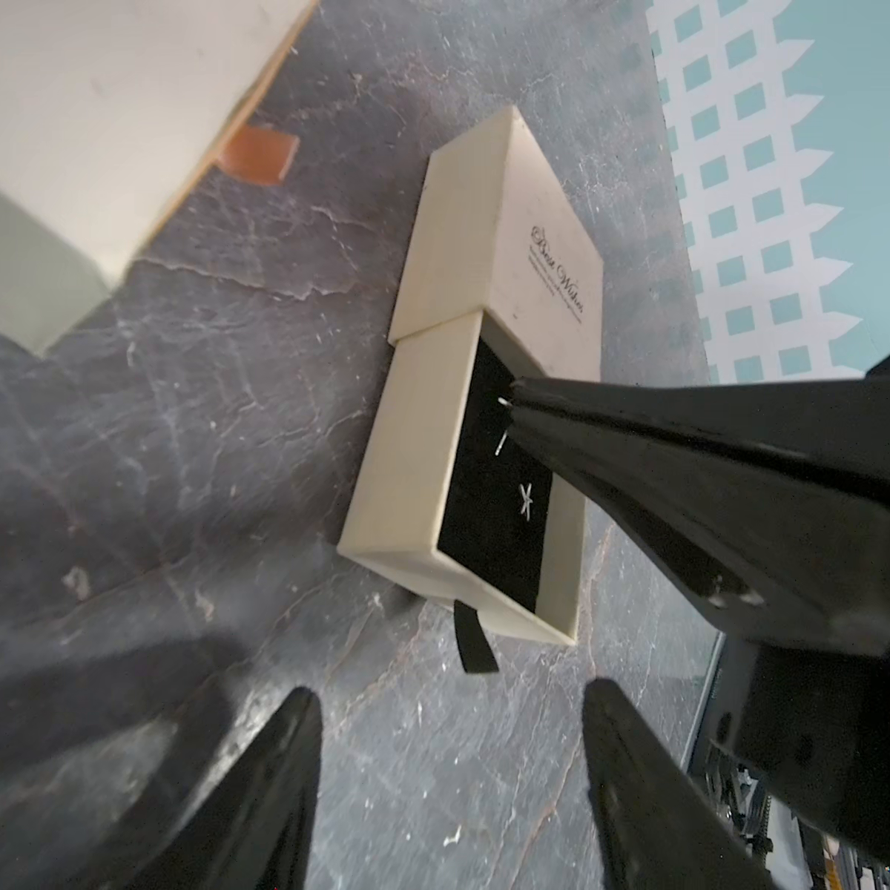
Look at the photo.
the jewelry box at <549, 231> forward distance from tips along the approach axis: 0.117 m
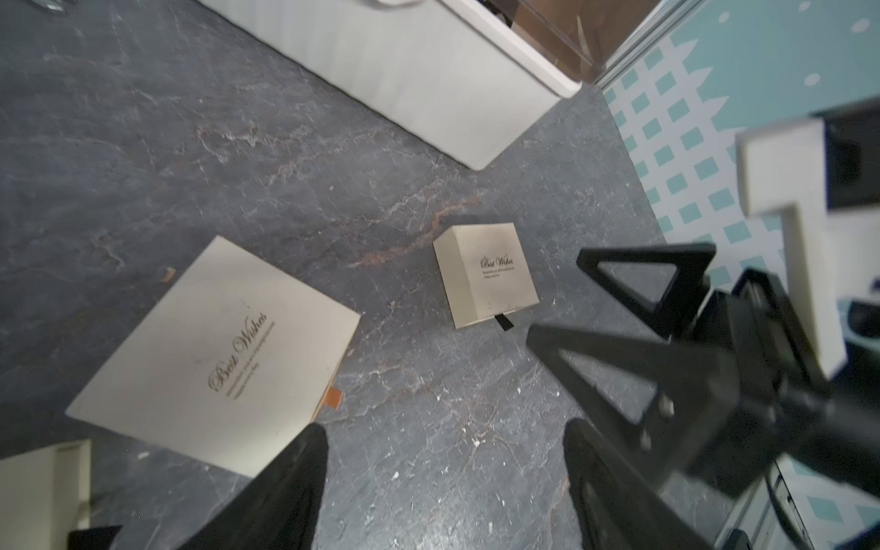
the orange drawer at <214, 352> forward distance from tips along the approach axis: 0.058 m
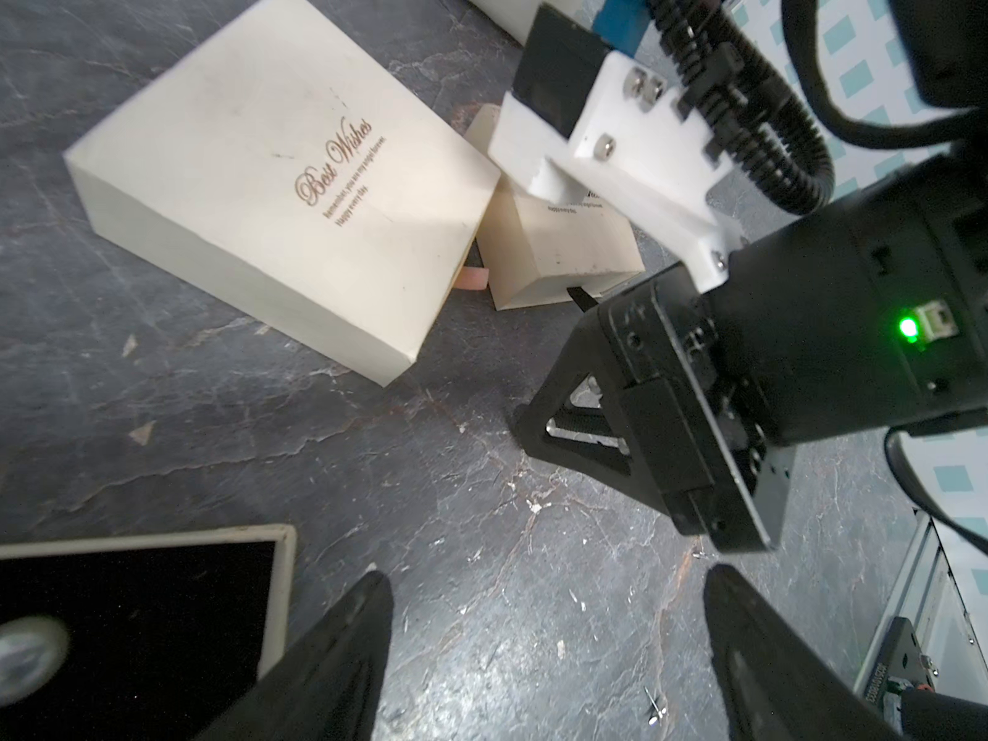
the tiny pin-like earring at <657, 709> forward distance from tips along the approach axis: 0.044 m
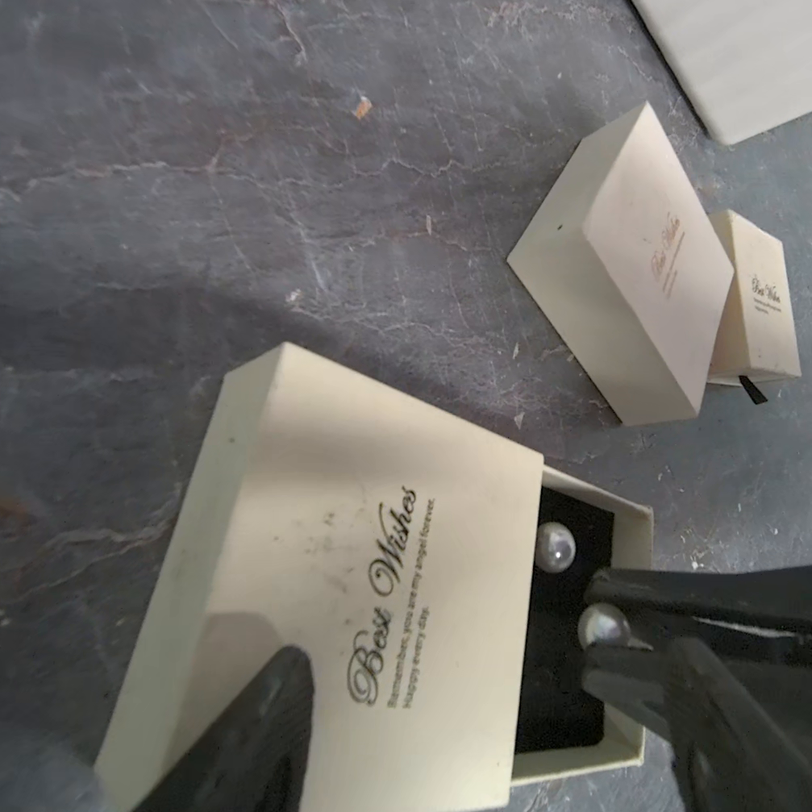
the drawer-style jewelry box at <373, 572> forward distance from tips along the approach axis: 0.021 m
